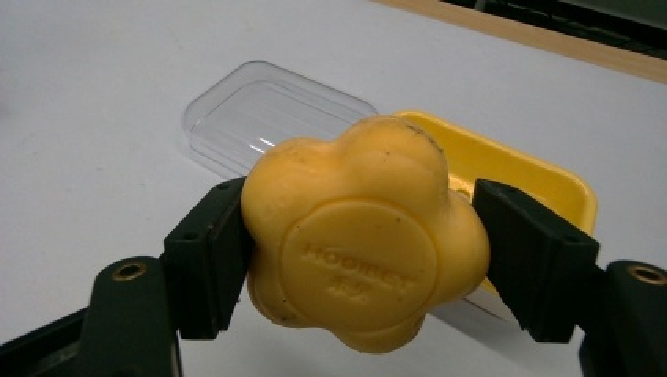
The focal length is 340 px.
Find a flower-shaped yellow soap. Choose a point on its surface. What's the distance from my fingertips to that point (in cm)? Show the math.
Where the fingertips would meet: pixel (360, 208), depth ≈ 11.2 cm
Flower-shaped yellow soap: pixel (368, 236), depth ≈ 7.1 cm
Ahead = object depth - fingertip depth = 7.1 - 11.2 = -4.1 cm
Right of the fingertips ≈ -0.1 cm
Down from the fingertips ≈ 0.4 cm
Distance = √(ahead² + right² + down²) = √((-4.1)² + (-0.1)² + 0.4²) = 4.1 cm
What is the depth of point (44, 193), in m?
0.225
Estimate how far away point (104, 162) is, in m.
0.242
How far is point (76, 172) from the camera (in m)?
0.236
